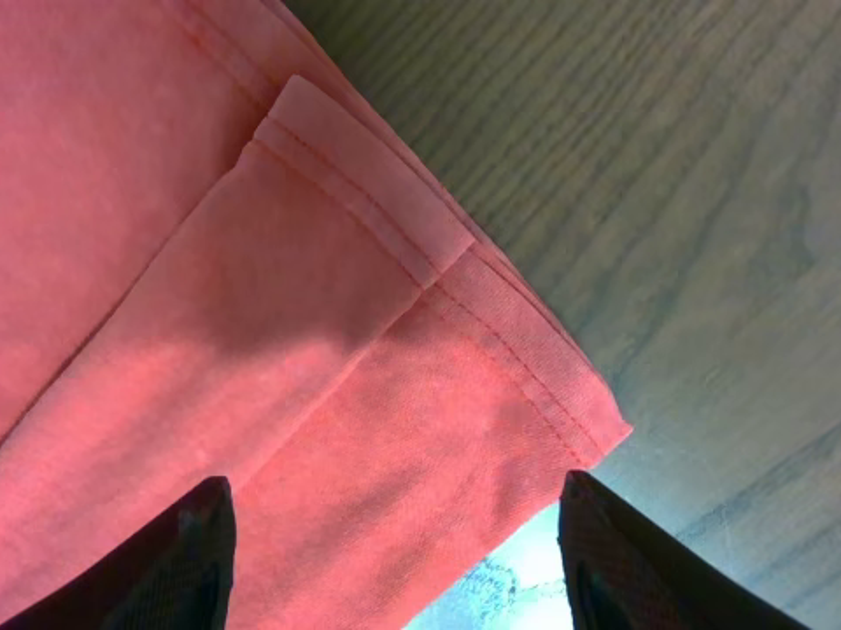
(1) I need to know whether the cloth at (111,343) is less than 0.07 metres from the hand's fingertips.
(A) No
(B) Yes
Solution: A
